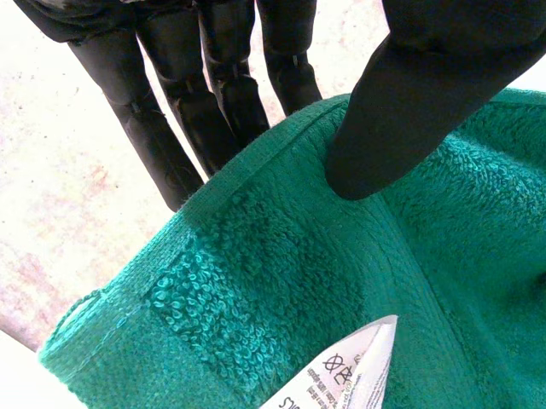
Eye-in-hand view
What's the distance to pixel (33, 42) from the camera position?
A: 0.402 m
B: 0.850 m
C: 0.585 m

C: 0.585 m

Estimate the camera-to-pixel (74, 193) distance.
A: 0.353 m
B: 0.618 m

B: 0.618 m

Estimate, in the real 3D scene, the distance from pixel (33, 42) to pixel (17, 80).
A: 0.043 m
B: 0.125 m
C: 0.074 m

C: 0.074 m

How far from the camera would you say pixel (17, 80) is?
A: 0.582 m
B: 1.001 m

A: 0.582 m

